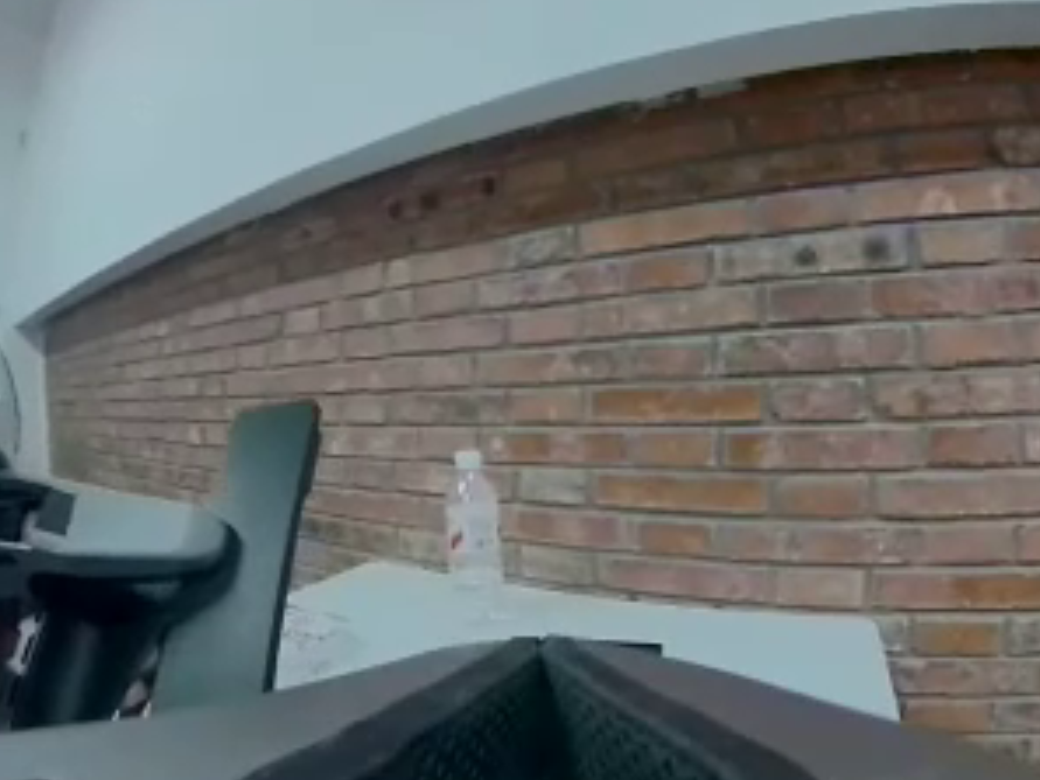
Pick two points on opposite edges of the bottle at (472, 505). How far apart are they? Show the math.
Physical size ≈ 17.9 cm
Endpoints: (472, 452), (472, 592)
Size in pixels = 592 − 452 = 140 px
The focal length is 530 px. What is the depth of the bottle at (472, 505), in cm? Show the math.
Distance = focal length × physical size / size in pixels = 530 × 17.9 / 140 = 67.8 cm
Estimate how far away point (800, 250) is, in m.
0.61
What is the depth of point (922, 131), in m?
0.53
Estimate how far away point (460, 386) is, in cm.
84.2
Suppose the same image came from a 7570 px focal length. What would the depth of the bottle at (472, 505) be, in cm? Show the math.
Distance = focal length × physical size / size in pixels = 7570 × 17.9 / 140 = 967.9 cm
